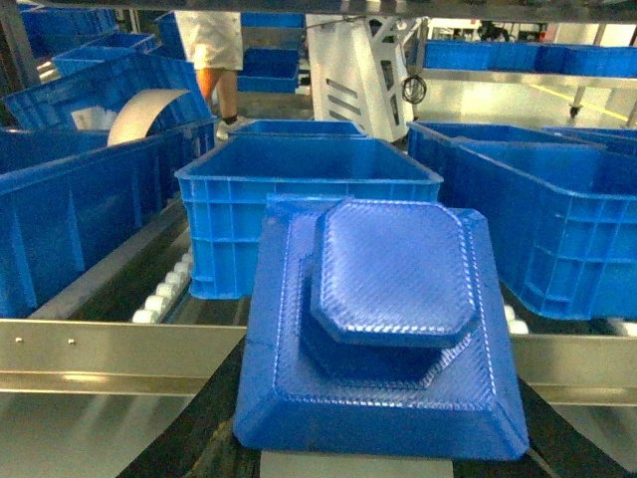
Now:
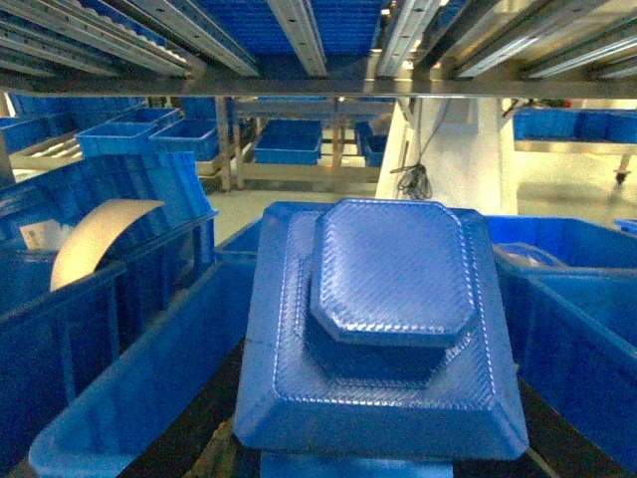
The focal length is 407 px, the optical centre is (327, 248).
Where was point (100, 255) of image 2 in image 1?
[146, 126]
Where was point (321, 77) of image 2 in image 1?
out of view
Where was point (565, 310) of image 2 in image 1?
[472, 155]
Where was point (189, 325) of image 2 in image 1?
[224, 163]
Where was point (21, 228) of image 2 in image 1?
[72, 113]
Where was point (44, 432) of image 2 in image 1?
[177, 171]
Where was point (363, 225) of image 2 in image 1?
moved
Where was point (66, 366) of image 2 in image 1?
[135, 198]
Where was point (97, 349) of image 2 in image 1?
[149, 195]
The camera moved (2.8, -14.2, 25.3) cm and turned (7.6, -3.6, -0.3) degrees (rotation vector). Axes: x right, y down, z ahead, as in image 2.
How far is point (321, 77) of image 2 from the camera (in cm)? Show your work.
Match in image 1: out of view, so can't triangulate
Depth ≈ 87.5 cm
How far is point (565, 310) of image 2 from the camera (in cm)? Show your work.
Match in image 1: (472, 155)
Lens distortion: small
Without the rotation = (472, 155) rotated by (-7.6, 3.6, 0.3) degrees = (498, 210)
Parallax in y = 210 - 310 = -100 px
Pixels from centre = 210 - 248 = -38 px
Depth = (focal length × move down - pixels from centre × move ahead) / parallax = (407 × (-14.2) - (-38) × 25.3) / (-100) = (-5779.4 - (-961.4)) / (-100) = -4818 / (-100) = 48.2 cm
